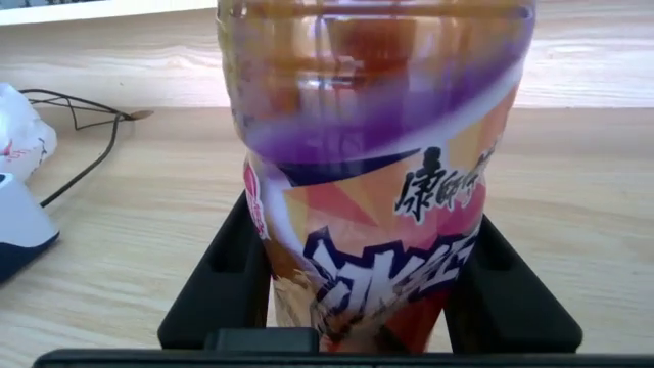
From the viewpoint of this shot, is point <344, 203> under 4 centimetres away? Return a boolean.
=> False
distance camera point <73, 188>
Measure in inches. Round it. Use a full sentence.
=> Point <73, 188> has a depth from the camera of 15 inches.
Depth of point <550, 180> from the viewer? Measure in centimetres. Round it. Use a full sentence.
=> The estimated depth of point <550, 180> from the camera is 30 centimetres.
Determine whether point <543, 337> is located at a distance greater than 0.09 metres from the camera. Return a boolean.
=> False
